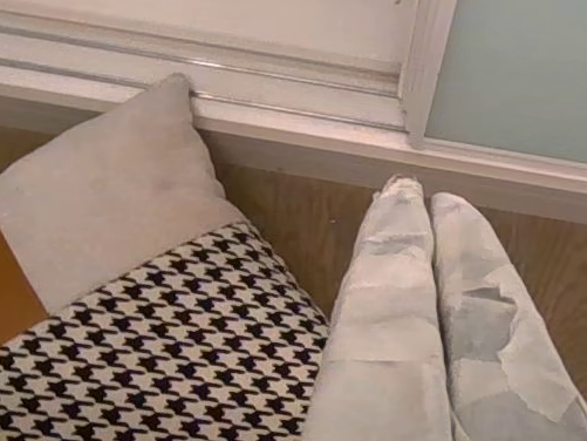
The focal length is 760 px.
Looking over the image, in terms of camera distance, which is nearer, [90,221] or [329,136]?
[90,221]

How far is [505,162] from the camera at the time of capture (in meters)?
0.769

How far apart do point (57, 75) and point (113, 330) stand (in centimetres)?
32.7

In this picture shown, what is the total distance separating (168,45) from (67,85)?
0.374 feet

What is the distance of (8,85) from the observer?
2.705 feet

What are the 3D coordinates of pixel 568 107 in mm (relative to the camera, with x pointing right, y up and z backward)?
(257, 105, -691)

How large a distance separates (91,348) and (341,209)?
1.057ft

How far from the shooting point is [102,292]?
0.644 meters

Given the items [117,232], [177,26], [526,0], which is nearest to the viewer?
[526,0]

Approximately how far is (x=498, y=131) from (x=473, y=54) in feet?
0.371

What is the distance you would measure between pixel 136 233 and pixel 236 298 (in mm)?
104

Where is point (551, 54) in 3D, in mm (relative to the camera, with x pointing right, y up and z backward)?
(220, 141, -635)

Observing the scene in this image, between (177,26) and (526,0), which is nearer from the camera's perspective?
(526,0)

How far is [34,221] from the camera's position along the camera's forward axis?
2.226 ft

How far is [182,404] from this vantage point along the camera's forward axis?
0.612 m

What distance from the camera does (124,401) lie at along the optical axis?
607mm

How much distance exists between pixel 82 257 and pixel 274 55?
320 millimetres

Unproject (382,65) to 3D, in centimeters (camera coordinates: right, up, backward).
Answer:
(9.9, 16.8, -82.9)

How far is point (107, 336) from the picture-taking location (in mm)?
628

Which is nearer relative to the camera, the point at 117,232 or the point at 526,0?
the point at 526,0

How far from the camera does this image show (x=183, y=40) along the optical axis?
0.849m

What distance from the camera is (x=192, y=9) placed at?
863 millimetres

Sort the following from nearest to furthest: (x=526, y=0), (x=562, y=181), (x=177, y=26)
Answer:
(x=526, y=0), (x=562, y=181), (x=177, y=26)
